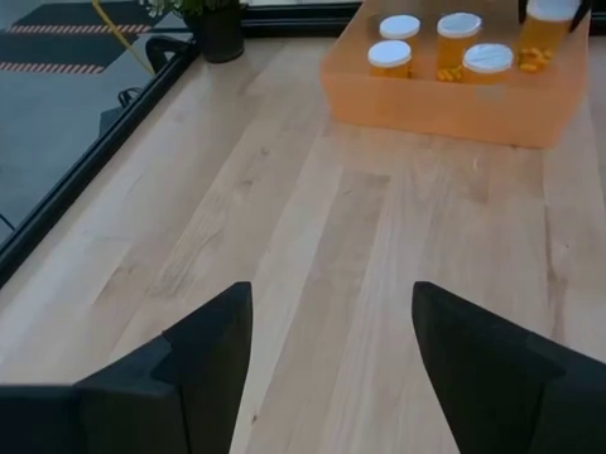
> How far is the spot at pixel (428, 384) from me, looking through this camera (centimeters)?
approximately 28.3 centimeters
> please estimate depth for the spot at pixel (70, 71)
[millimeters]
approximately 2578 millimeters
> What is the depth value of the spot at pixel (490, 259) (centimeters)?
approximately 33.8 centimeters
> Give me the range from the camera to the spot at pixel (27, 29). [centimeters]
approximately 315.1 centimeters
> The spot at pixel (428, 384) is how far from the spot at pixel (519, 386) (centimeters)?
approximately 24.1 centimeters
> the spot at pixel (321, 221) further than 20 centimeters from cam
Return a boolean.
true
